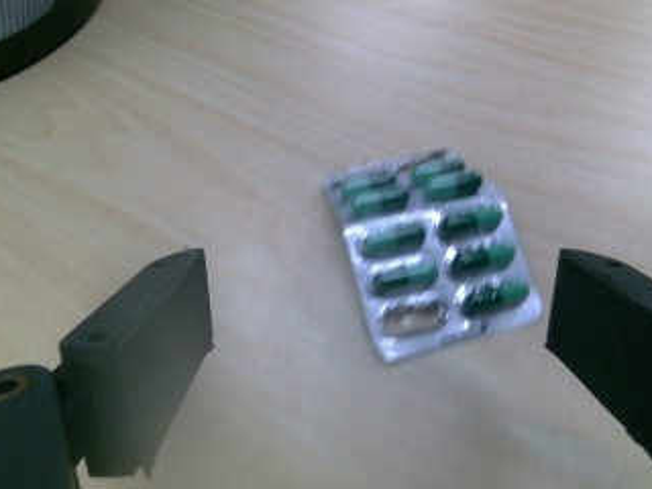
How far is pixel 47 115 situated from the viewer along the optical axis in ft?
0.724

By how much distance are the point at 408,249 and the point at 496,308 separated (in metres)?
0.034

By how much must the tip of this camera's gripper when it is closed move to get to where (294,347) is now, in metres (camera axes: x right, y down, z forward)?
(-0.023, 0.027, 0.033)

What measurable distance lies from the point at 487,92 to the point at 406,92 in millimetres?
38

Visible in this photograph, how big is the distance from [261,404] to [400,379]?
0.043 m

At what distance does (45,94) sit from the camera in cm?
23.1

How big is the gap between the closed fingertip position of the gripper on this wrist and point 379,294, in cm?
3.3

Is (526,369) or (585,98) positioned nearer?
(526,369)

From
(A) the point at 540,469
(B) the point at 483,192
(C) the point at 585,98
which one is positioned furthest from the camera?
(C) the point at 585,98

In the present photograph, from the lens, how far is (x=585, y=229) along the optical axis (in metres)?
0.161

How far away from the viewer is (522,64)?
21.6 centimetres

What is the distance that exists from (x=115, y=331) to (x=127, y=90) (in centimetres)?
19.6

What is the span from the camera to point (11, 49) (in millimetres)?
237

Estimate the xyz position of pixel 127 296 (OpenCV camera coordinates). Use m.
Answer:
(-0.034, 0.009, 0.078)

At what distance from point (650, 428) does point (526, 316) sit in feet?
0.243

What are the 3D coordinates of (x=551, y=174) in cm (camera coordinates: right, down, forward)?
(9.2, -2.9, 17.7)

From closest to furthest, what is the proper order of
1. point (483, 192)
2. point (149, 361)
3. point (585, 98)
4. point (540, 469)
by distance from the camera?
point (149, 361) < point (540, 469) < point (483, 192) < point (585, 98)

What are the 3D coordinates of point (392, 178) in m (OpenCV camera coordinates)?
(0.025, -0.024, 0.162)

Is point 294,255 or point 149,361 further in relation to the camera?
point 294,255

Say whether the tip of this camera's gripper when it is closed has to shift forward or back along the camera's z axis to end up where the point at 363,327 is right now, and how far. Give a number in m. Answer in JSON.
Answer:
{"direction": "forward", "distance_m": 0.035}

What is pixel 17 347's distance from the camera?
0.153 metres

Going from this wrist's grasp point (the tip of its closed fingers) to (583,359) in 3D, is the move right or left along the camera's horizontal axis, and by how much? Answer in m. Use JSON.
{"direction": "right", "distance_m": 0.039}

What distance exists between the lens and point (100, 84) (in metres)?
0.232

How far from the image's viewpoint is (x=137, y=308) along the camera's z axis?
0.244 feet

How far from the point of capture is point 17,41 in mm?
238

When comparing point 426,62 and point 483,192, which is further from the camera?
point 426,62

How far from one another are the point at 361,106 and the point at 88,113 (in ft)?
0.438
